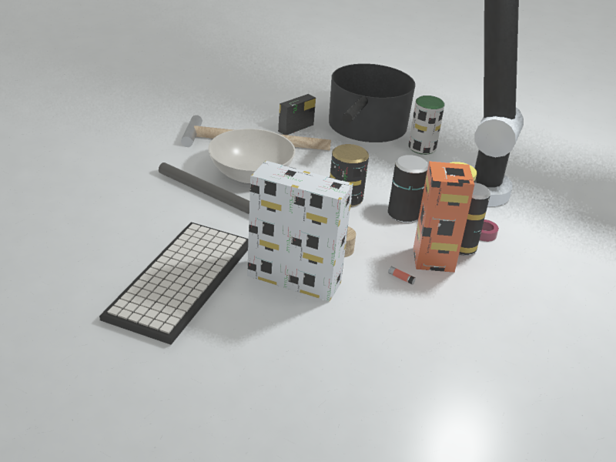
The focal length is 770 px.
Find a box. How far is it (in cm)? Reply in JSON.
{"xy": [298, 229], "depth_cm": 125.9}
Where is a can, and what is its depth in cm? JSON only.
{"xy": [407, 188], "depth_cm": 148.4}
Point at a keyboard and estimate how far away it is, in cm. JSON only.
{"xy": [176, 283], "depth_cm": 129.8}
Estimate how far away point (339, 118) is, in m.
1.808
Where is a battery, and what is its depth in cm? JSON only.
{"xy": [402, 275], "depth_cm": 137.1}
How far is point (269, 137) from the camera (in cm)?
168.9
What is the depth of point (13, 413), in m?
1.067
